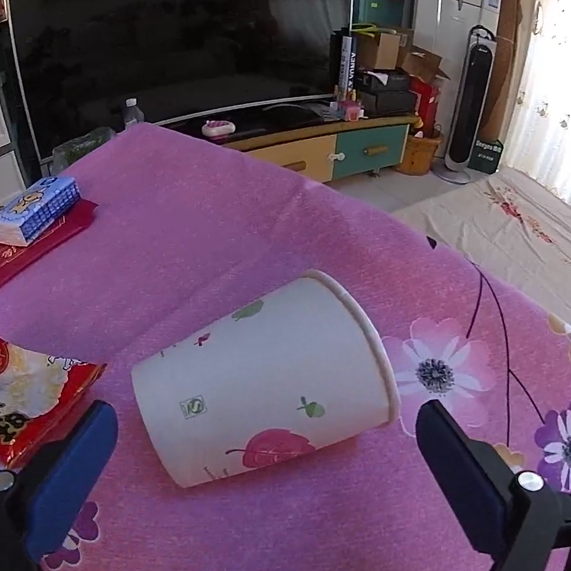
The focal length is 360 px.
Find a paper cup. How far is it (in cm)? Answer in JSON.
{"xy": [270, 384], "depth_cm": 12.0}
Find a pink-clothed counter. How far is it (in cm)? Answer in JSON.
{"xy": [270, 567], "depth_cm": 11.9}
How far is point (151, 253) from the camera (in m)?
0.247
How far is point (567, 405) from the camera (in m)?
0.149
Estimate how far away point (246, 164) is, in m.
0.289
